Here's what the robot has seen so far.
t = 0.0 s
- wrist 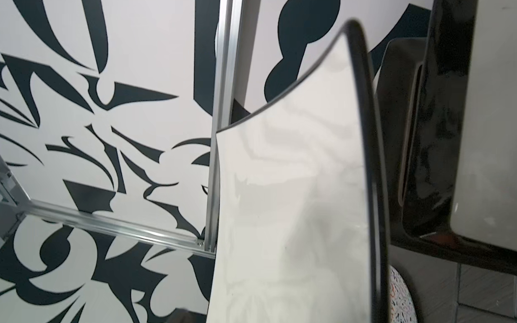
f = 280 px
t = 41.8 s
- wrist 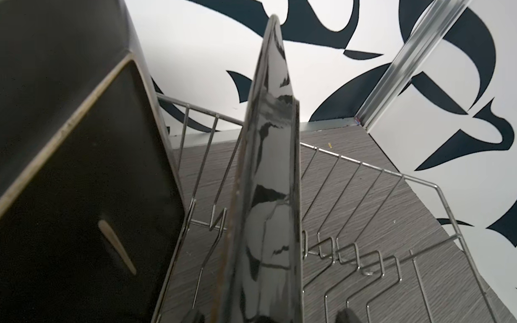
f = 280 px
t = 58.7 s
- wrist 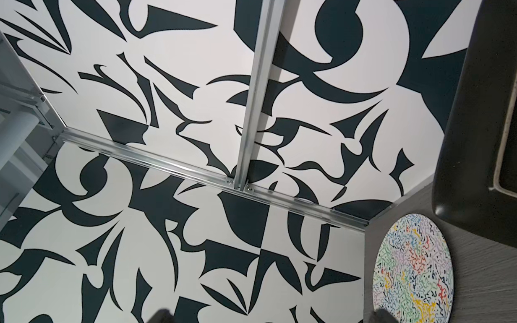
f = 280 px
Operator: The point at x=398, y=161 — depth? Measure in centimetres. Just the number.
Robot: 61.7
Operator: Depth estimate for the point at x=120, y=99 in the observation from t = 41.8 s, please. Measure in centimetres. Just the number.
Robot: 13.6
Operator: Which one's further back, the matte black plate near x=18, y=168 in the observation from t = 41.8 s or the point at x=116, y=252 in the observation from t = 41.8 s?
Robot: point at x=116, y=252 in the observation from t = 41.8 s
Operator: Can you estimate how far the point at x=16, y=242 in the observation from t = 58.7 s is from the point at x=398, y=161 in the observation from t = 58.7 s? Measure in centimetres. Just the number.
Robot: 92.9
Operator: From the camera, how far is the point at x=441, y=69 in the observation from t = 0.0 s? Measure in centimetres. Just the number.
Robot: 19.3
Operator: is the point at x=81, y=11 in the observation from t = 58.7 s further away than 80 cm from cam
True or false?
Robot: false
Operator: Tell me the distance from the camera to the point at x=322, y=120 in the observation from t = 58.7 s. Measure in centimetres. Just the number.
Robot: 58.1
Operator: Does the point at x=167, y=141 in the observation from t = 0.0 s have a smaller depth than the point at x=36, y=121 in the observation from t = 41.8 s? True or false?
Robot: false
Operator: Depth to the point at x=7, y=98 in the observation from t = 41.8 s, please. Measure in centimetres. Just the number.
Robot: 8.8
